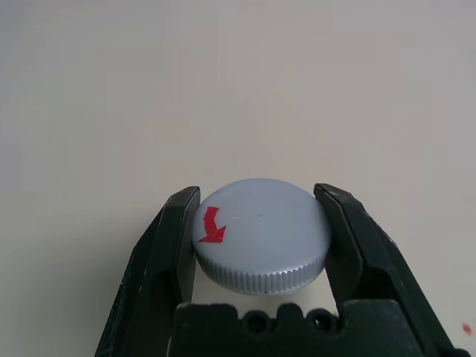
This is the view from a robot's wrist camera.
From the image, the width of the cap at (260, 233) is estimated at 0.05 meters.
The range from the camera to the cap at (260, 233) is 0.10 meters.
